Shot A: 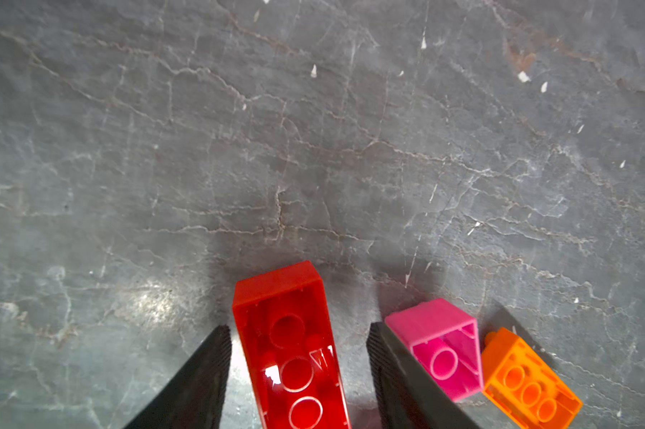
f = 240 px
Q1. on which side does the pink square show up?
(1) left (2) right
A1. 2

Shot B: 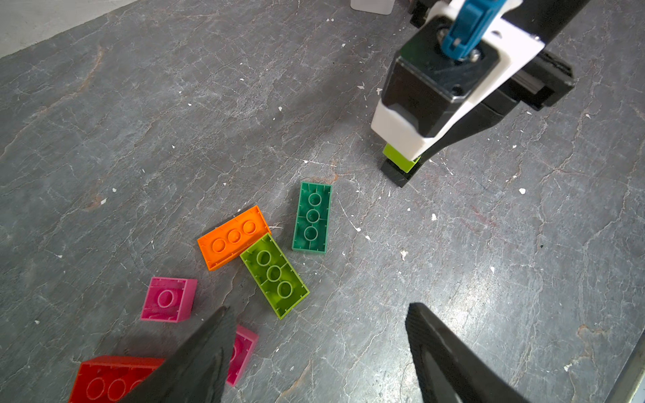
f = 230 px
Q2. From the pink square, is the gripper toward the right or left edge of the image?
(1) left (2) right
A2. 2

